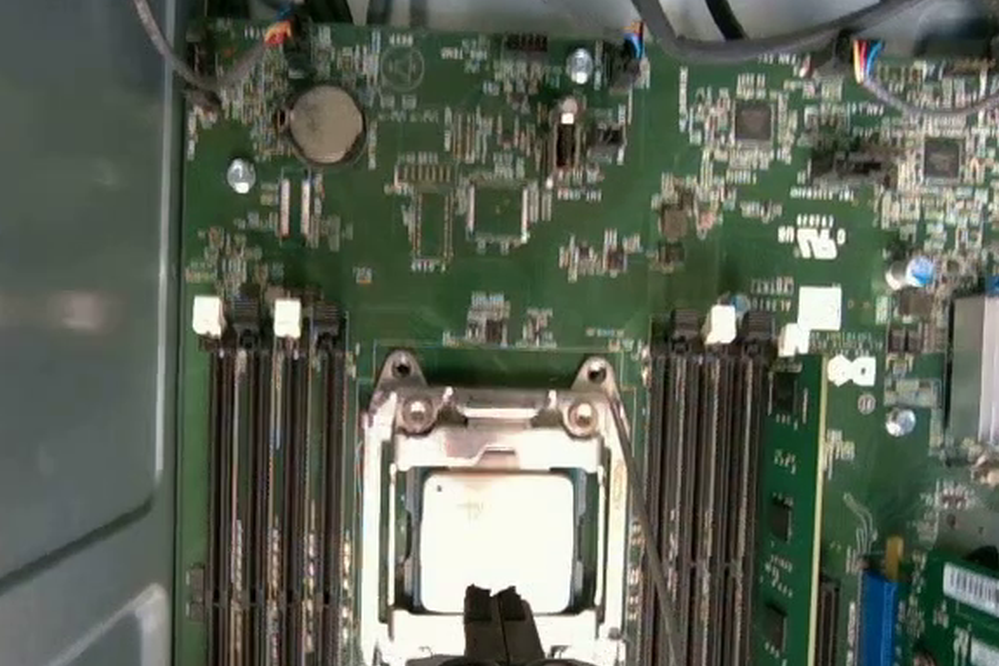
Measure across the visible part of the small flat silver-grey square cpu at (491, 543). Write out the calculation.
Real span ~ 4.4 cm
Edge pixels: (419, 543), (574, 543)
Span in the image = 574 - 419 = 155 px
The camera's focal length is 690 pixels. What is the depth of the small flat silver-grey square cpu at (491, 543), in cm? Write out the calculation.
Depth = focal length * real span / span in the image = 690 * 4.4 / 155 = 19.6 cm
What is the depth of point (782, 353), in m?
0.19
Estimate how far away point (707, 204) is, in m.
0.20
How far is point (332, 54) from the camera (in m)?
0.19
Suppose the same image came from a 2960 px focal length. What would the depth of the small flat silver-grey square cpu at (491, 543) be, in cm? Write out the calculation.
Depth = focal length * real span / span in the image = 2960 * 4.4 / 155 = 84.0 cm
